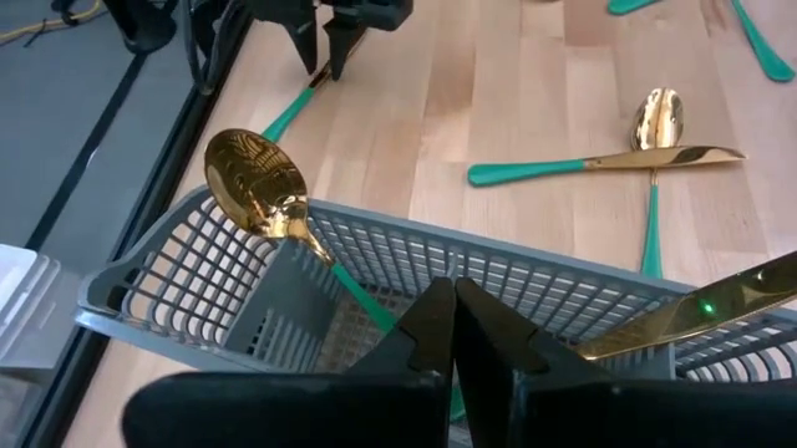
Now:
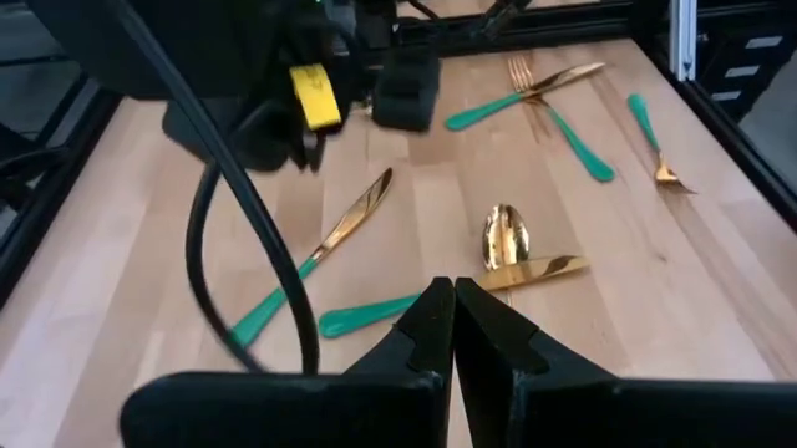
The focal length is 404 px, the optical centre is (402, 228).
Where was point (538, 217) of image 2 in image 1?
[697, 106]
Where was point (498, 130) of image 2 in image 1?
[666, 17]
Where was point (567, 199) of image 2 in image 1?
[731, 95]
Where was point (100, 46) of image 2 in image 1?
moved
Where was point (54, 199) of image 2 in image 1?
[234, 42]
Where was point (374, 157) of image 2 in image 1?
[528, 33]
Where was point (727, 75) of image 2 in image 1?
out of view
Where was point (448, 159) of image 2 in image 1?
[606, 43]
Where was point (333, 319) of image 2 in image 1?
[480, 171]
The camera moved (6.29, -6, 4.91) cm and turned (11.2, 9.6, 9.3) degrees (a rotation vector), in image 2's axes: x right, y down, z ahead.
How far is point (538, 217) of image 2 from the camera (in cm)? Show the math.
In image 1: (697, 106)
Lens distortion: small
Without the rotation = (697, 106) rotated by (-11.2, -9.6, -9.3) degrees = (580, 161)
Disparity in y = 161 - 217 = -56 px
Pixels from centre = 161 - 228 = -67 px
Depth = (focal length × move down - pixels from centre × move ahead) / disparity = (404 × (-6) - (-67) × 4.91) / (-56) = (-2424 - (-328.97)) / (-56) = -2095.03 / (-56) = 37.4 cm
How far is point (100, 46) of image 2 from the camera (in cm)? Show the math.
In image 1: it moved, so can't triangulate
Estimated depth ≈ 12.3 cm
